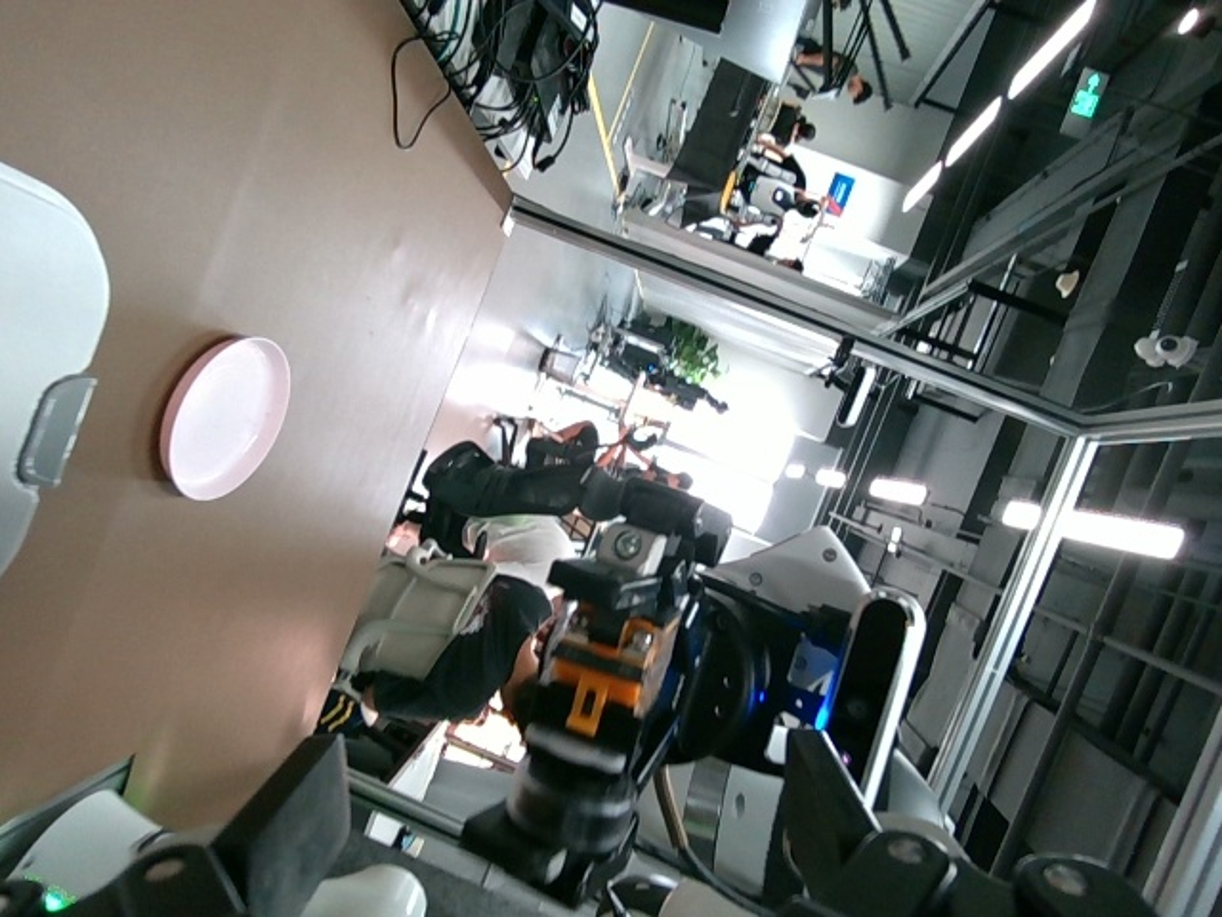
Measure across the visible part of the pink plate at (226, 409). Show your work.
Actual size ≈ 18.4 cm
Edges: (185, 493), (262, 339)
Size in the image = √((262 − 185)² + (493 − 339)²) = 172 px
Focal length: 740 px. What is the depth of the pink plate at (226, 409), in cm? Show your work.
Distance = focal length × actual size ÷ size in the image = 740 × 18.4 ÷ 172 = 79.2 cm
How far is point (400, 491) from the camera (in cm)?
148.5
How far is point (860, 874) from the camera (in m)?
0.100
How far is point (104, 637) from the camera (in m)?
0.761
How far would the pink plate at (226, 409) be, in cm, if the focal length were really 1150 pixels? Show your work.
Distance = focal length × actual size ÷ size in the image = 1150 × 18.4 ÷ 172 = 123.0 cm
